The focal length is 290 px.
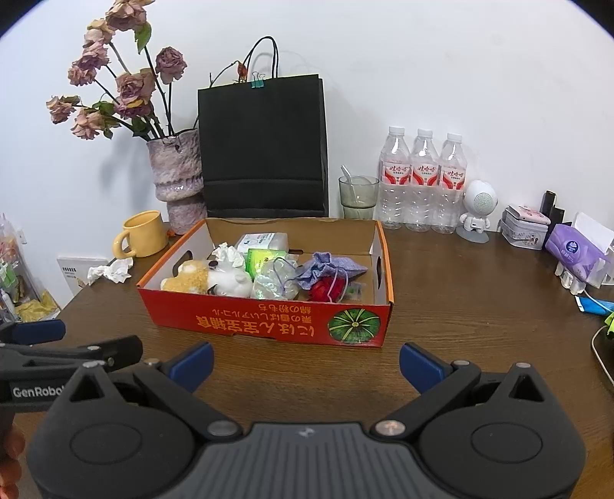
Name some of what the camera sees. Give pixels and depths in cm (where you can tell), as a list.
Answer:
- purple cloth pouch [329,268]: 36.2 cm
- white packet [263,241]: 48.2 cm
- red cardboard box [265,323]: 33.2 cm
- glass [358,196]
- plush toy [191,280]: 37.6 cm
- yellow mug [142,233]: 53.0 cm

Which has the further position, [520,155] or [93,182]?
[93,182]

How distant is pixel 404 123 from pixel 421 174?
121mm

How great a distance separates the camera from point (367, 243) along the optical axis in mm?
500

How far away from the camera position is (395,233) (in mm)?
599

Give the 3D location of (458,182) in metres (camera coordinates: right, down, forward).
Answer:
(0.314, -0.197, 0.514)

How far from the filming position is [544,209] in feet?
1.72

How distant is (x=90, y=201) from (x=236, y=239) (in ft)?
2.24

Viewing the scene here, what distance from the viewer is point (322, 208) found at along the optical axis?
53.9cm

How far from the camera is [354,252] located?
51.5cm

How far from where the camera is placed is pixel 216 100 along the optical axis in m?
0.46

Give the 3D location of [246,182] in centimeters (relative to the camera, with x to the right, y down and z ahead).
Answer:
(-12.3, -18.7, 54.0)

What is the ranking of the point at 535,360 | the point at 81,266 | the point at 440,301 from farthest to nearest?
1. the point at 81,266
2. the point at 440,301
3. the point at 535,360

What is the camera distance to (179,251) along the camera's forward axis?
0.44 m

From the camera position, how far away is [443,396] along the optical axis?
0.07m

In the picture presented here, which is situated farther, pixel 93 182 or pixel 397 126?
pixel 93 182

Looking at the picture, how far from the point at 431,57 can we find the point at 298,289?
1.788 ft

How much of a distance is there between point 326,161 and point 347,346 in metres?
0.38
